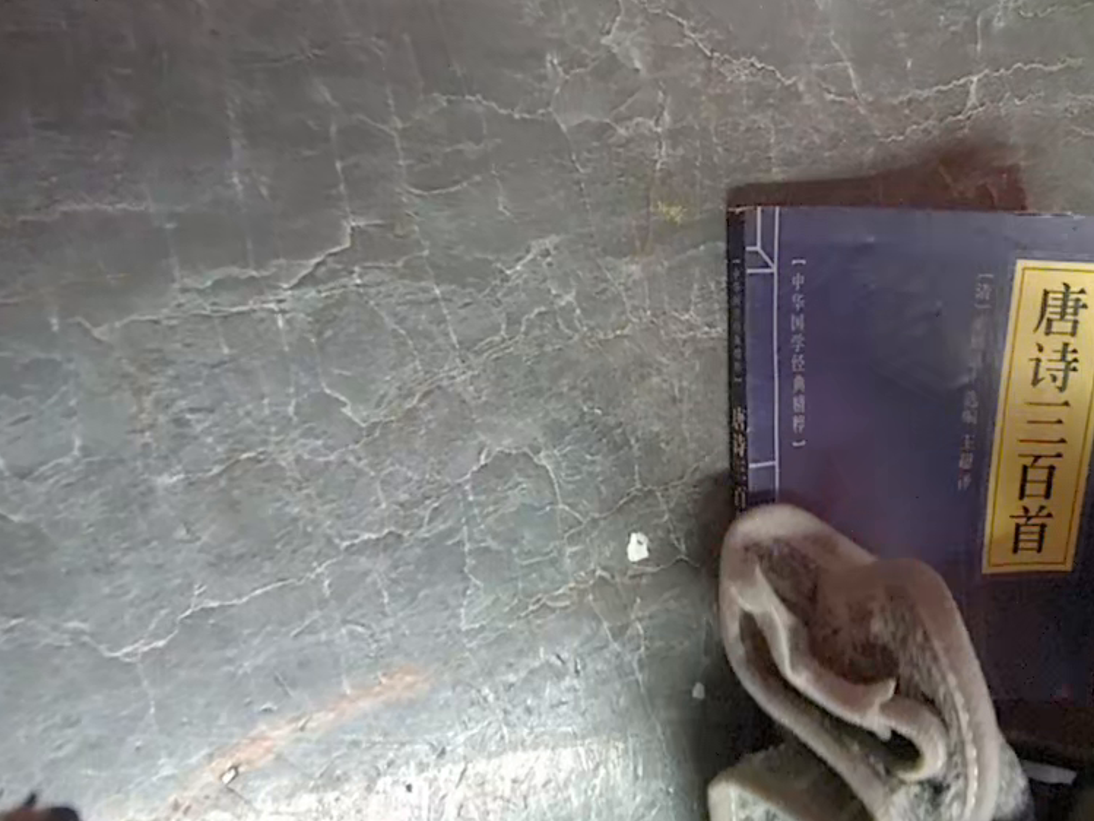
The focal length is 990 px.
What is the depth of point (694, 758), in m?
0.267
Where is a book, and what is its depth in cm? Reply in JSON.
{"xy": [939, 344], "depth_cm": 29.4}
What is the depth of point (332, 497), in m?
0.217
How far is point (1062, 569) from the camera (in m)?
0.312
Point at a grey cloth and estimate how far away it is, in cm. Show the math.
Location: (891, 769)
Edge pixels: (738, 763), (1017, 763)
Size in the image = 1017 - 738 = 279 px
Physical size ≈ 6.6 cm
Depth = focal length · physical size / size in the image = 990 · 6.6 / 279 = 23.4 cm
